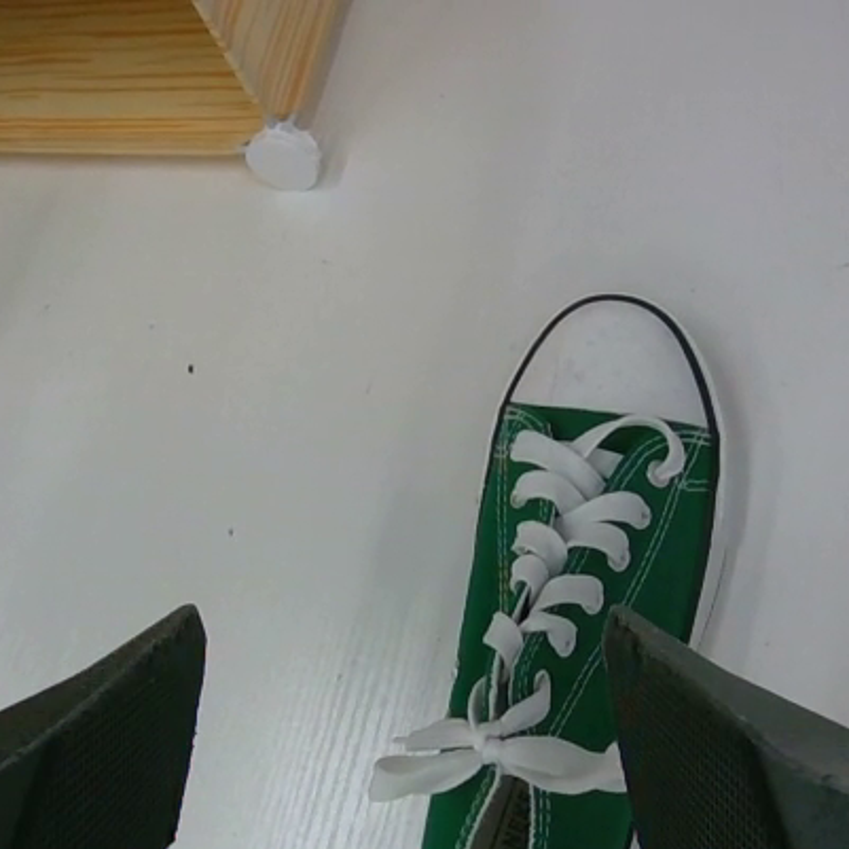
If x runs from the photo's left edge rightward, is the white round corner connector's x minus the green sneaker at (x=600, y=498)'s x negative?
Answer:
Yes
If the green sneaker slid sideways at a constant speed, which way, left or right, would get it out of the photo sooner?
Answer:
Right
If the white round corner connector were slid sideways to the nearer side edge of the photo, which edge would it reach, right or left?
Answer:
Left
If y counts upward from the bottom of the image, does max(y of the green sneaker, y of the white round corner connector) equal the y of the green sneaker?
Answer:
No
